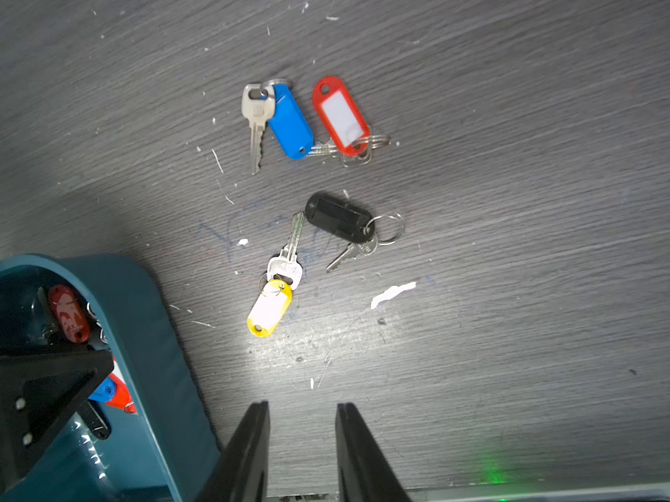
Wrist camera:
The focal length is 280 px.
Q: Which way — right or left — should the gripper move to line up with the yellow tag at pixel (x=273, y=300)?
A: left
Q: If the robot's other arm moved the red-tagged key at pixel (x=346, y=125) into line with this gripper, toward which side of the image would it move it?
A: left
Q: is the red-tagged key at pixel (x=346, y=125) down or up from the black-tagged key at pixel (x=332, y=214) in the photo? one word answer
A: up
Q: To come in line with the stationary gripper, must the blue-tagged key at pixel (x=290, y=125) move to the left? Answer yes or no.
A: no
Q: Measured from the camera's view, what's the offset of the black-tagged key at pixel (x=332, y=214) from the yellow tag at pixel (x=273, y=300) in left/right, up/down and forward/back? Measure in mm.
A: right 42mm, up 57mm and back 21mm
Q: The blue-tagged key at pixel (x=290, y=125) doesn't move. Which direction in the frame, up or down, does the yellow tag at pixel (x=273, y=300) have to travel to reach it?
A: up
